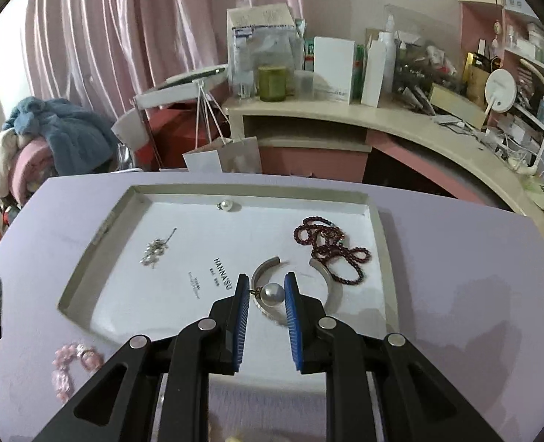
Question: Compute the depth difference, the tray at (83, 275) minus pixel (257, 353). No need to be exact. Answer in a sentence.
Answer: The gap is 1 inch.

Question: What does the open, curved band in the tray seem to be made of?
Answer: Silver-coloured metal

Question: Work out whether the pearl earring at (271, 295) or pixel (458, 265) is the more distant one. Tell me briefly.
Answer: Looks like pixel (458, 265).

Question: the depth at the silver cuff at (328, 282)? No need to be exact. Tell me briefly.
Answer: Close to 7 inches.

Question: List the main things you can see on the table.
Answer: A shallow tray, jewelry pieces, a pink bracelet

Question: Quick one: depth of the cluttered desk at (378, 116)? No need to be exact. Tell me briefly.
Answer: About 20 inches.

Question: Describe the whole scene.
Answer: A black two-fingered gripper is holding a small round, shiny piece above a shallow white tray with jewelry in it. The tray sits on a pale purple table. Behind it are a curved desk crowded with items, a pinkish curtain and a heap of fabric.

